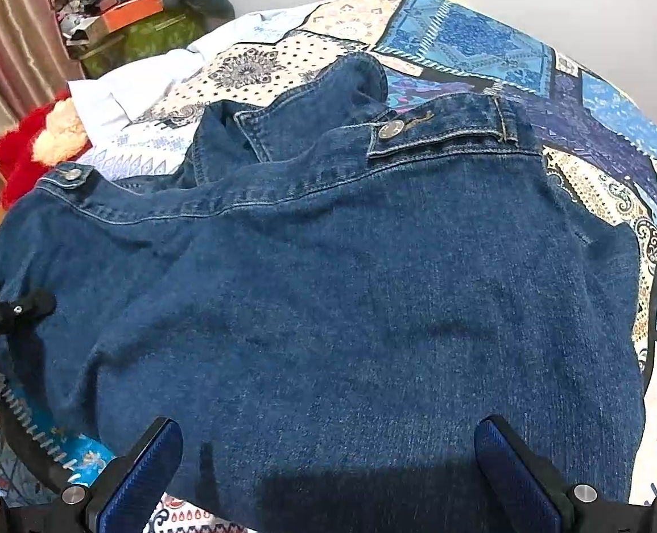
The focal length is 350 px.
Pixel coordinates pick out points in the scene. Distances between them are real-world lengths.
**Question:** Checking: how far is the spot at pixel <321, 120> from the spot at pixel <186, 117>?
**Answer:** 243 mm.

**Question:** Seen from the camera, which is farther off, the spot at pixel <458, 142> or the spot at pixel <234, 141>?
**Answer:** The spot at pixel <234, 141>.

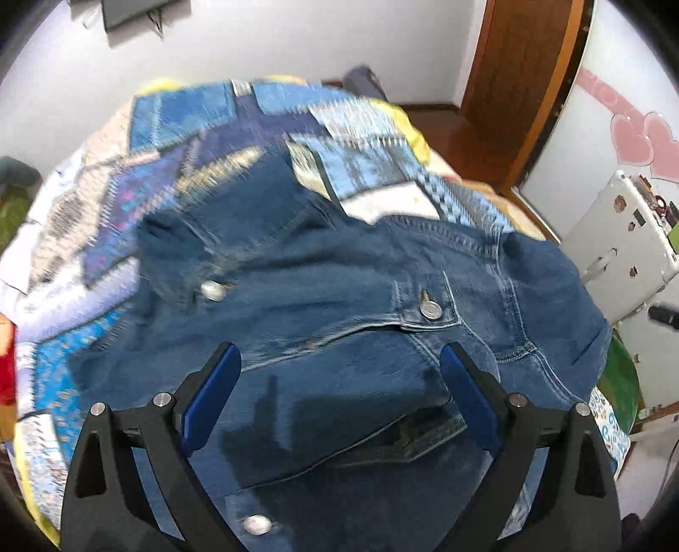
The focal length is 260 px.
**Question:** Checking: how far is the spot at pixel <338, 396> from the spot at pixel <384, 194>?
**Answer:** 204 mm.

**Question:** Seen from the camera, which is farther off, the spot at pixel <338, 396> or the spot at pixel <520, 205>?
**Answer:** The spot at pixel <520, 205>.

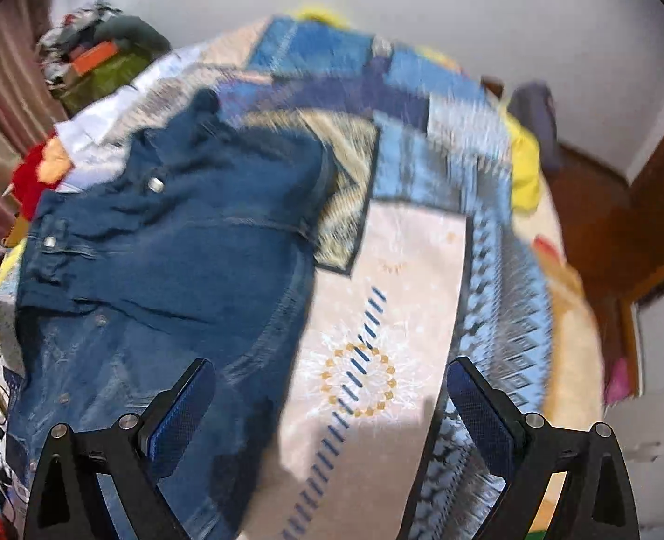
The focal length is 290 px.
**Question:** Checking: how far is the spot at pixel <237, 49> from the spot at pixel <249, 190>?
**Answer:** 516 mm.

**Question:** Seen from the camera, which is farther off, the spot at pixel <249, 190> or the spot at pixel <237, 49>?
**Answer:** The spot at pixel <237, 49>.

